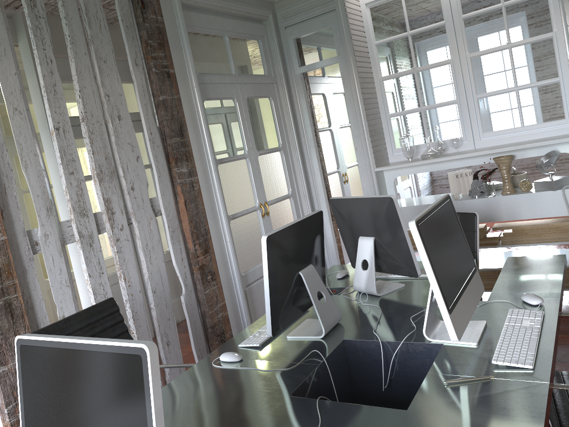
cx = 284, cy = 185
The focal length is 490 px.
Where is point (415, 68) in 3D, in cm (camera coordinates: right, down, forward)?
(110, -98, 412)

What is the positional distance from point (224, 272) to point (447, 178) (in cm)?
516

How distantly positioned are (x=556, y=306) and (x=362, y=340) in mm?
752

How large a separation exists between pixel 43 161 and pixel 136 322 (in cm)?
100

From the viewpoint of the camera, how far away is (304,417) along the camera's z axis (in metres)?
1.48

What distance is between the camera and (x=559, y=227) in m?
3.46

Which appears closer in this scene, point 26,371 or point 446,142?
point 26,371

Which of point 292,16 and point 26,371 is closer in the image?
point 26,371

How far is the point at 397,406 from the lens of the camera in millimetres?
1905

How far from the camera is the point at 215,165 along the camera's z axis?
3.35 meters

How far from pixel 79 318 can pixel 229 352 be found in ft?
2.16

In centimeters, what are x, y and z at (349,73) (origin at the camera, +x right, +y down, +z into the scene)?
(54, -93, 405)

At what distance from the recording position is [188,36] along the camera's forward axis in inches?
135

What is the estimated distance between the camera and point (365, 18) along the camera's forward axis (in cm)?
426

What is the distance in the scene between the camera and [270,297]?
1928 mm

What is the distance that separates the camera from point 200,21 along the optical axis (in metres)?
3.50

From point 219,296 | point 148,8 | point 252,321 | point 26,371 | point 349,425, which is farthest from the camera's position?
point 252,321

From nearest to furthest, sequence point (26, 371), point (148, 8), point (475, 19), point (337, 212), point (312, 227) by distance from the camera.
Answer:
point (26, 371) → point (312, 227) → point (337, 212) → point (148, 8) → point (475, 19)

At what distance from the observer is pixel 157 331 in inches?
112

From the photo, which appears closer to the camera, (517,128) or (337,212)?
(337,212)

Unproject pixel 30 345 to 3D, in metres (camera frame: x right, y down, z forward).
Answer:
(-0.60, 0.38, 1.17)

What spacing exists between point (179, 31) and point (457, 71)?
2.20m

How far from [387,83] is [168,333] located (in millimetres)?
2747
